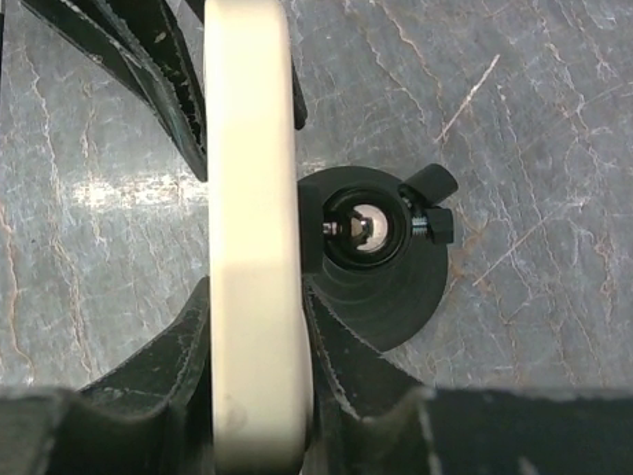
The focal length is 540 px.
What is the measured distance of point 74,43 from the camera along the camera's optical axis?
148 mm

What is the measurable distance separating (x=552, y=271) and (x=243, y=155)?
29.6cm

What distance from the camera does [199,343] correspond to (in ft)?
0.326

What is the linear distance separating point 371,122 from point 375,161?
2.5 centimetres

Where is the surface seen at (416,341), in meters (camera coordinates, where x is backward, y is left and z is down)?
(-0.322, -0.058, 0.060)

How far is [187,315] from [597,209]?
289 mm

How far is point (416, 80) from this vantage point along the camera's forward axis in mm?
341

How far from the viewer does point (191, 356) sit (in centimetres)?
9.3

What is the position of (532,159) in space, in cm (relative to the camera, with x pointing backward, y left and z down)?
(-33.3, -12.9, -4.7)

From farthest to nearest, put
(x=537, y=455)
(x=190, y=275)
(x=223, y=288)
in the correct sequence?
(x=190, y=275)
(x=223, y=288)
(x=537, y=455)

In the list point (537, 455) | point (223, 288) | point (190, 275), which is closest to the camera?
point (537, 455)

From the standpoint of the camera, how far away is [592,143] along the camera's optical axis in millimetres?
333

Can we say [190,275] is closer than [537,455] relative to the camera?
No

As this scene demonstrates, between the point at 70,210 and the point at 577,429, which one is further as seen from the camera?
the point at 70,210

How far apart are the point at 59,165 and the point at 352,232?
264mm

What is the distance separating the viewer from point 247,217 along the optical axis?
68mm

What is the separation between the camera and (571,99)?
336 mm

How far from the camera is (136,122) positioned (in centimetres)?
34.3

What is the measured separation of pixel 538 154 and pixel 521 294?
0.085 metres

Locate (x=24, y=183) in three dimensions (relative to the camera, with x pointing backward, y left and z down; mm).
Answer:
(-340, 195, -36)

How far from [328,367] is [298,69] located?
11.28 inches

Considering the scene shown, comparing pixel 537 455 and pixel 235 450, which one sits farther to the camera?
pixel 235 450

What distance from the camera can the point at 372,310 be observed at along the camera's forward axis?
312 mm
